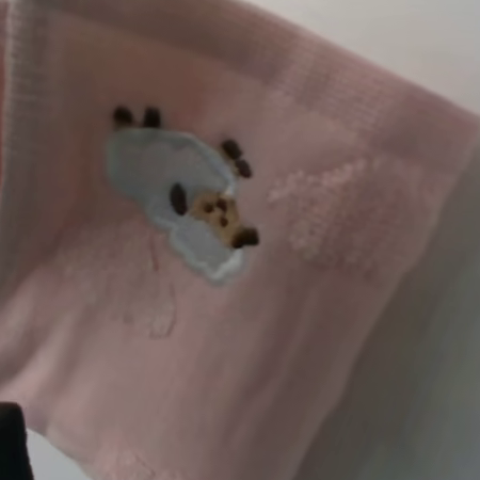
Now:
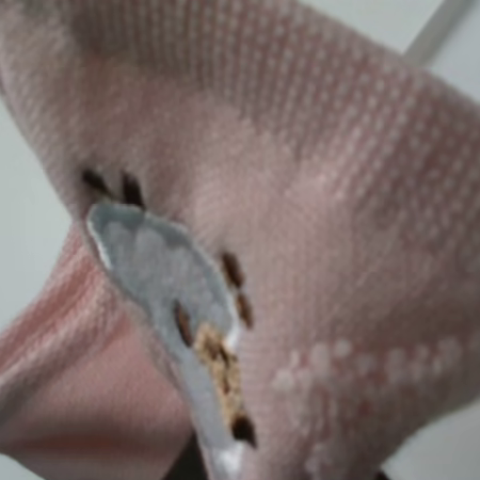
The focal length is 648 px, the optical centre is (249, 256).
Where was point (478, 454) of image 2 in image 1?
out of view
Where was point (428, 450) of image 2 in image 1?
out of view
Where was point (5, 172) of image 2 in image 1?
out of view
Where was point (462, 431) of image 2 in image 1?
out of view
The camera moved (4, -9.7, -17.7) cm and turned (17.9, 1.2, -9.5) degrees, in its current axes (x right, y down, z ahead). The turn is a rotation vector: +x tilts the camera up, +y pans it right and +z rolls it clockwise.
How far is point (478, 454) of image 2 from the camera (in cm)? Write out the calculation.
Match in image 1: out of view, so can't triangulate
Depth by eye: about 29.9 cm
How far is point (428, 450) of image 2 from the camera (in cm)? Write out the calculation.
Match in image 1: out of view, so can't triangulate
Depth by eye: about 30.9 cm
